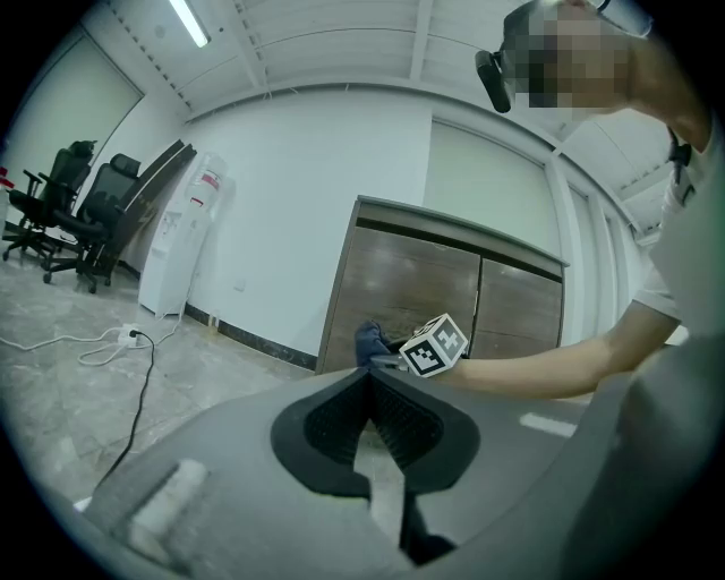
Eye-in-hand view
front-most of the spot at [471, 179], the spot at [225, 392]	spot at [225, 392]
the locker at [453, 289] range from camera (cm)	41.0
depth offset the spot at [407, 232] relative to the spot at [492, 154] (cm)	-76.9
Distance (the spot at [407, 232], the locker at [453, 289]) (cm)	19.3
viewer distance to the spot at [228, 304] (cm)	97.8
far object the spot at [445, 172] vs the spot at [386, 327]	spot at [445, 172]
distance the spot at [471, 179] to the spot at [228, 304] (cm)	214.6
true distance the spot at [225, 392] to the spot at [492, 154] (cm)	260.0
